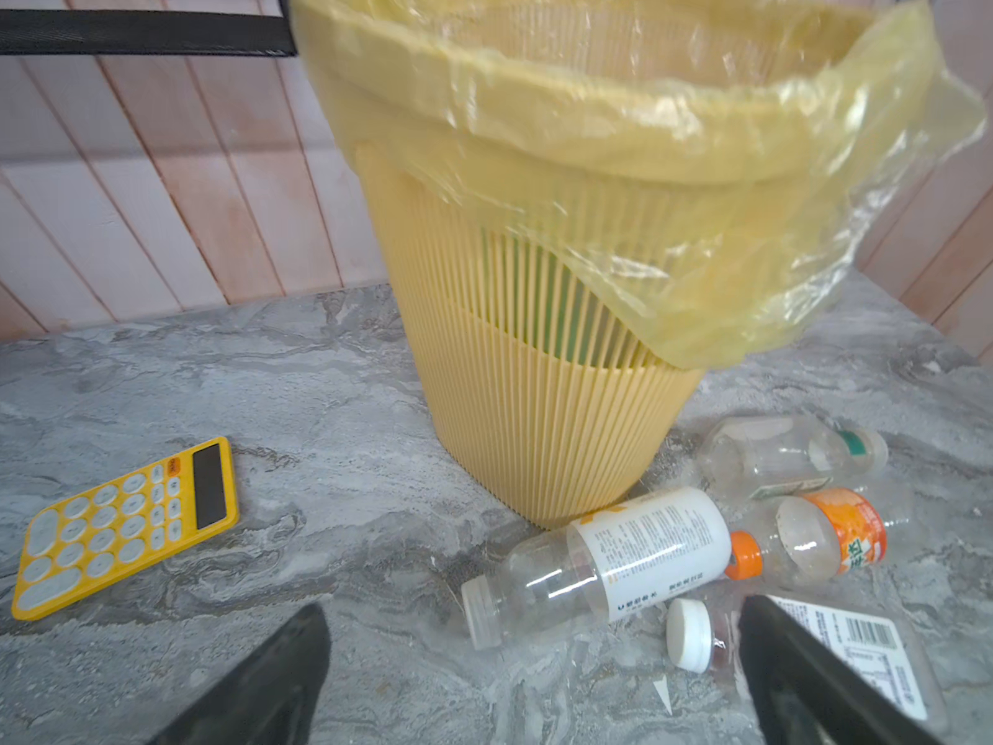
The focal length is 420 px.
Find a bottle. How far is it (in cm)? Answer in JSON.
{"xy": [763, 456], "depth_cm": 32.8}
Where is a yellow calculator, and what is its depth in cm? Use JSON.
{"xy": [109, 531], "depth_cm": 31.0}
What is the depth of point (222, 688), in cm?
6.9
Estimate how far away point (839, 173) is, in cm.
11.7
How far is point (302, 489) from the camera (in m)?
0.353
